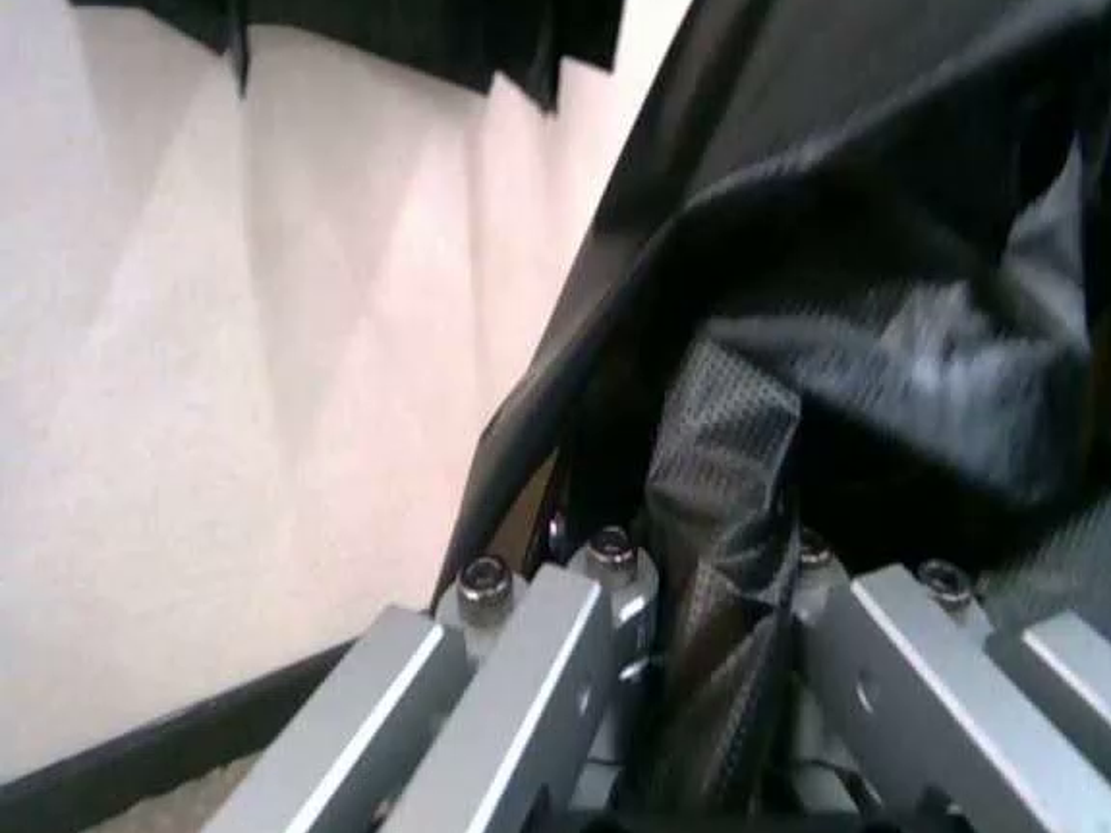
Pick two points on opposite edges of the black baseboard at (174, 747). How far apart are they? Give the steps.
Physical span ≈ 4.9 cm
Opposite edges: (162, 719), (188, 779)
Span in the image = √((188 - 162)² + (779 - 719)²) = 65 px
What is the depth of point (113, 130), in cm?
30.5
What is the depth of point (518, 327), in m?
0.490
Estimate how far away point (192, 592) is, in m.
0.410
